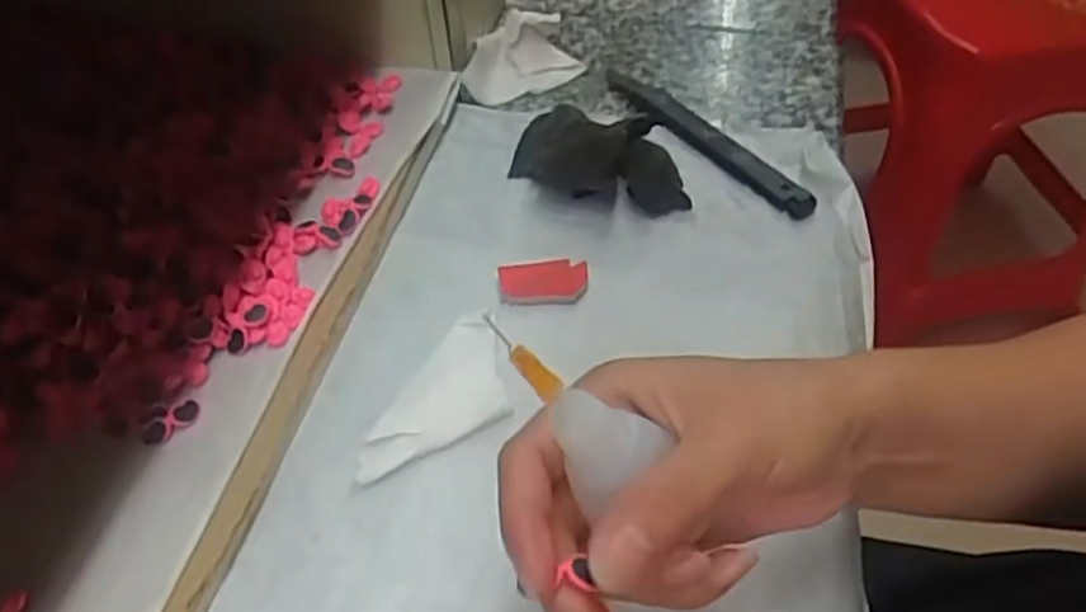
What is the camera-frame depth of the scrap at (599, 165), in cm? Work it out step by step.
Opposite edges: (511, 160), (691, 203)
True size across the line of sight ≈ 8.9 cm
Size in pixels = √((691 - 511)² + (203 - 160)²) = 185 px
Focal length ≈ 880 px
Distance = focal length · true size / size in pixels = 880 · 8.9 / 185 = 42.3 cm
